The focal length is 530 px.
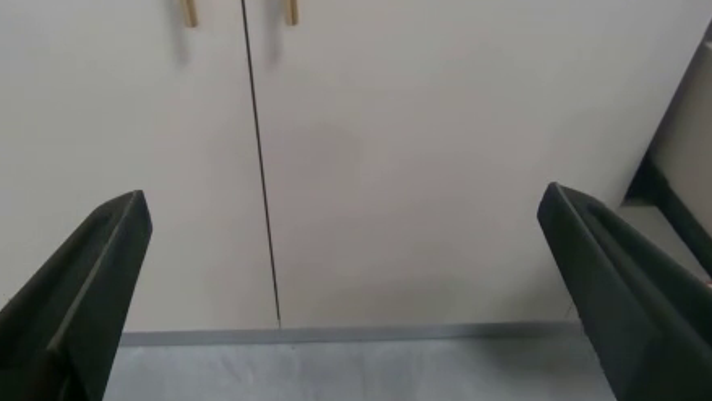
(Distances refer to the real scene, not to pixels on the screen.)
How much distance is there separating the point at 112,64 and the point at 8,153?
154mm

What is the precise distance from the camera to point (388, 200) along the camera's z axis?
1.875 feet

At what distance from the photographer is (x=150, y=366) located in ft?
2.45

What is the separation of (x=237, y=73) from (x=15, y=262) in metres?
0.37

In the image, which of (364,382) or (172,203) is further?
(364,382)

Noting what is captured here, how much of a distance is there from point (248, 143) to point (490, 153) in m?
0.24

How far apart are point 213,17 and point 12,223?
0.33 metres

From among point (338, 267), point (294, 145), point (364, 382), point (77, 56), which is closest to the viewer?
point (77, 56)

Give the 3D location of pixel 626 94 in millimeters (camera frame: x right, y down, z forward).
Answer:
(252, -98, 519)

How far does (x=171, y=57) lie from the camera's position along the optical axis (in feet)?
1.46

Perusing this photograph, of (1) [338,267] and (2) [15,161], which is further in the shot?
(1) [338,267]

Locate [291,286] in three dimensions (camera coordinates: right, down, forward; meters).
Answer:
(-0.084, 0.108, 0.648)

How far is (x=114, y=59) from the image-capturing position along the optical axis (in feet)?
1.44

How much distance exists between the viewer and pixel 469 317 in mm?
720

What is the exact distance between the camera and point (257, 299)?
658 millimetres

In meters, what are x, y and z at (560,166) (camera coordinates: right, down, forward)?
(0.209, -0.035, 0.565)

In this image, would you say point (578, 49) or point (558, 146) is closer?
point (578, 49)

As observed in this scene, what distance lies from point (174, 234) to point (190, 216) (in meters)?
0.04

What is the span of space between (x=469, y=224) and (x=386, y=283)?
12.9 cm

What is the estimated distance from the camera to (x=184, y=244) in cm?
58.4

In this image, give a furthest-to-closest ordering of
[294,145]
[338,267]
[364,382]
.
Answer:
1. [364,382]
2. [338,267]
3. [294,145]

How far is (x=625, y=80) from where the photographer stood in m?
0.51

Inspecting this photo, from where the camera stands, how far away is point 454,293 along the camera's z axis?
683mm
